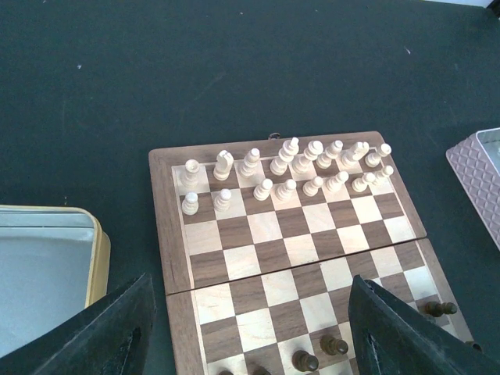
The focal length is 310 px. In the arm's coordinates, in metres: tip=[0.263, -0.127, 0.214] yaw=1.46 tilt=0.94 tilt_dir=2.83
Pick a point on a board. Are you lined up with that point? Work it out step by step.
Board: at (208, 248)
Where the gripper would land, going straight down: (195, 325)
Error right in the image ≈ 0.006 m
Error up in the image ≈ 0.066 m
Image right, in the arm's axes = (cos(yaw), sin(yaw)) = (cos(1.46), sin(1.46)) = (0.111, 0.994)
Image up, in the arm's axes = (-sin(yaw), cos(yaw)) = (-0.994, 0.111)
Move = error right × image right + error up × image up = 0.006 × (0.111, 0.994) + 0.066 × (-0.994, 0.111) = (-0.065, 0.013) m
Goal = tip + move = (0.263, -0.127) + (-0.065, 0.013) = (0.198, -0.114) m
Length of the move = √((-0.065)² + 0.013²) = 0.066 m
Lined up (within 0.02 m)? 0.066 ≥ 0.02, so no
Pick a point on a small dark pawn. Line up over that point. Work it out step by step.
Small dark pawn: at (434, 308)
Where the gripper would land, going straight down: (195, 325)
Error right in the image ≈ 0.232 m
Error up in the image ≈ 0.020 m
Image right, in the arm's axes = (cos(yaw), sin(yaw)) = (cos(1.46), sin(1.46)) = (0.111, 0.994)
Image up, in the arm's axes = (-sin(yaw), cos(yaw)) = (-0.994, 0.111)
Move = error right × image right + error up × image up = 0.232 × (0.111, 0.994) + 0.020 × (-0.994, 0.111) = (0.006, 0.233) m
Goal = tip + move = (0.263, -0.127) + (0.006, 0.233) = (0.269, 0.106) m
Length of the move = √(0.006² + 0.233²) = 0.233 m
Already lined up (within 0.02 m)? 0.233 ≥ 0.02, so no
